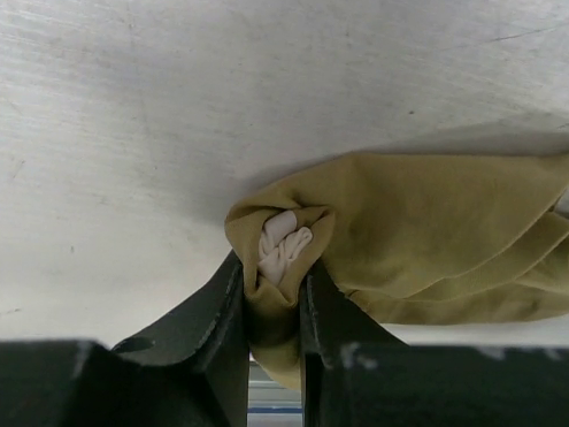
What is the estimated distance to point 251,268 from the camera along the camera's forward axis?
0.119 metres

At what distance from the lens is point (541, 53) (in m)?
0.100

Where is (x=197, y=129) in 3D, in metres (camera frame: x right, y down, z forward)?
(-0.022, -0.021, 0.114)

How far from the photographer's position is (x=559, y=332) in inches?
9.61

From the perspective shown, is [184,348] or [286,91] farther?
[286,91]

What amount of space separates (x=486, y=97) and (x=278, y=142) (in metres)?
0.053

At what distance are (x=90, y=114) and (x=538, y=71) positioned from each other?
10.8cm

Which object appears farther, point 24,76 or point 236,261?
point 236,261

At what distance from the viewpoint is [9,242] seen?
150 mm

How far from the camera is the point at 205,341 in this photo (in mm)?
75

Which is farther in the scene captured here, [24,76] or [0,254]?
[0,254]

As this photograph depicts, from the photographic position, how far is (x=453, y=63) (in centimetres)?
10.1

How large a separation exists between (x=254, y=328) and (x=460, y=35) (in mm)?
87

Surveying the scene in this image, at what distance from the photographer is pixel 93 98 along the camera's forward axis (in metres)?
0.105

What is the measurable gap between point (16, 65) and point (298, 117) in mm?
64

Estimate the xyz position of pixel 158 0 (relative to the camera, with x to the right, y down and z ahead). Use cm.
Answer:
(-2.5, -4.1, 8.7)

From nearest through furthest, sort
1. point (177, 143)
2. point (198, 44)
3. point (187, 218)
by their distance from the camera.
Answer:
point (198, 44)
point (177, 143)
point (187, 218)

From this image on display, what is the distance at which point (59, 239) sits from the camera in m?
0.150

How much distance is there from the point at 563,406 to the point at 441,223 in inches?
4.17

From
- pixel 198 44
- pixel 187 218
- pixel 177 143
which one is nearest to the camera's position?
pixel 198 44

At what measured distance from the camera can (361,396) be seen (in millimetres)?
32

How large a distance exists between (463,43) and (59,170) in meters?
0.108

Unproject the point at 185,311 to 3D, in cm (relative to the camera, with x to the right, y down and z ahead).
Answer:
(-2.0, 2.0, 9.2)
